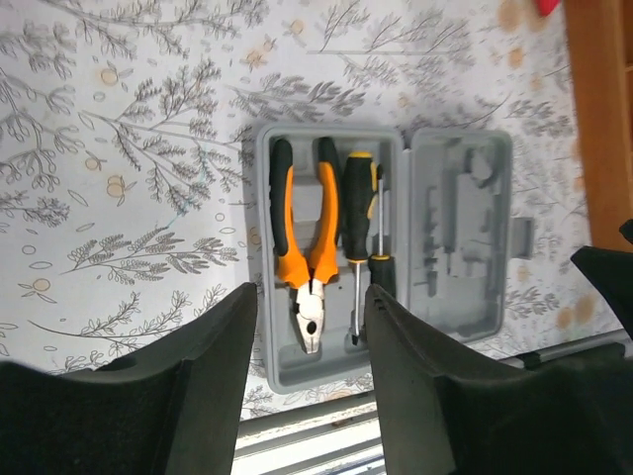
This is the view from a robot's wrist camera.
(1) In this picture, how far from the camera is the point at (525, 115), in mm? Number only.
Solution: 394
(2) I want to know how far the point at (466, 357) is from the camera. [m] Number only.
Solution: 0.079
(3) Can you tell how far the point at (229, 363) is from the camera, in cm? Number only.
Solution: 10.2
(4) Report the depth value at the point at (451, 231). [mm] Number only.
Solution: 356
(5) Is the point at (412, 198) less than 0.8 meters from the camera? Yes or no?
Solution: yes
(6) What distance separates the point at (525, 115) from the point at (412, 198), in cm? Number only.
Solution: 18.0
